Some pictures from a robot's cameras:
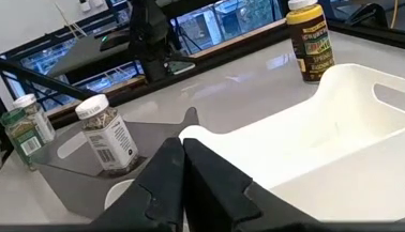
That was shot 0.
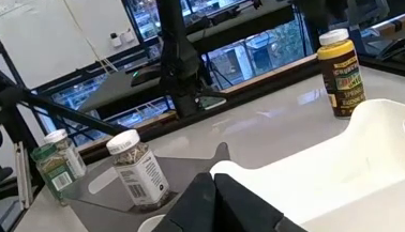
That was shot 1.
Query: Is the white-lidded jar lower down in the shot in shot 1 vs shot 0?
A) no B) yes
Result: B
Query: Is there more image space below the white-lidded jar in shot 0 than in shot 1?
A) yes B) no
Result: A
